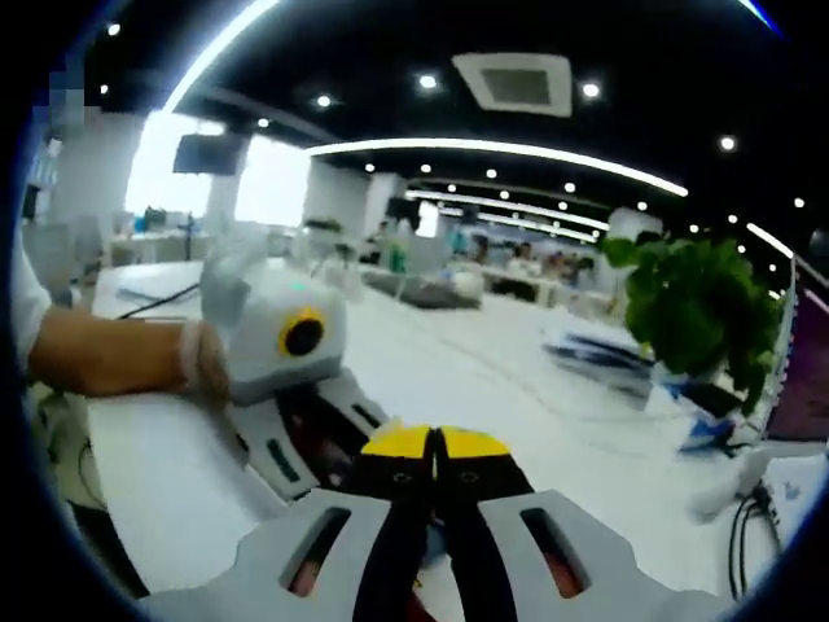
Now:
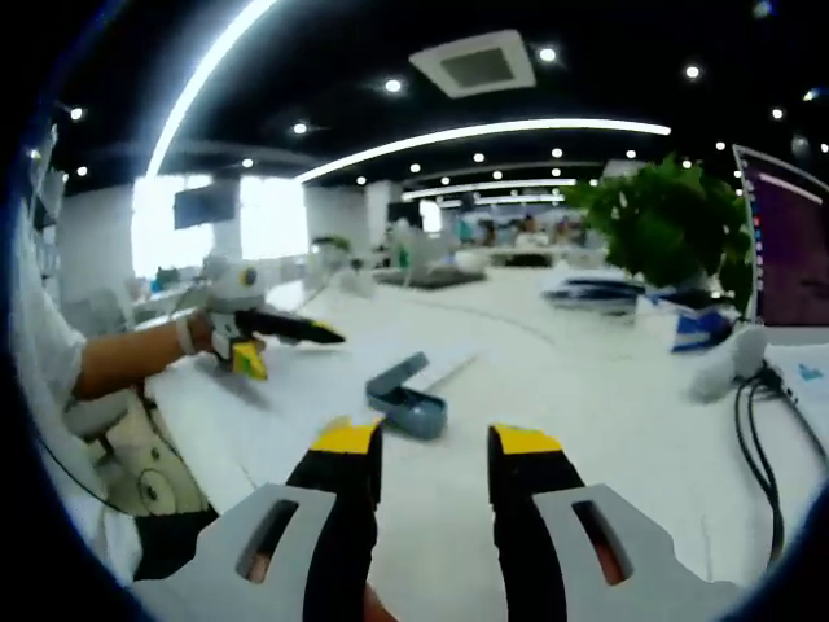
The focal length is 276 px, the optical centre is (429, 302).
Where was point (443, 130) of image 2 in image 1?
[465, 138]
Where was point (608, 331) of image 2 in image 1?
[613, 410]
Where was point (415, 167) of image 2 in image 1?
[426, 168]
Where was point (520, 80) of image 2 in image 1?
[556, 108]
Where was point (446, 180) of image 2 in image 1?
[452, 188]
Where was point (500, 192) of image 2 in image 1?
[502, 211]
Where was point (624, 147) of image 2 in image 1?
[638, 197]
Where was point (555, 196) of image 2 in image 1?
[555, 228]
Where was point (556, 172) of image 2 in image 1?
[563, 206]
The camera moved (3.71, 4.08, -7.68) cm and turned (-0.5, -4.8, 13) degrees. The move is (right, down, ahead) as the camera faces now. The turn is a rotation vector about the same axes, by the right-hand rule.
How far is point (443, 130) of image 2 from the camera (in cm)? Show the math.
Match in image 1: (465, 138)
Lens distortion: too large to triangulate
Depth ≈ 373.3 cm
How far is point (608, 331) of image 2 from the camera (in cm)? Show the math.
Match in image 1: (613, 410)
Lens distortion: too large to triangulate
Depth ≈ 33.5 cm
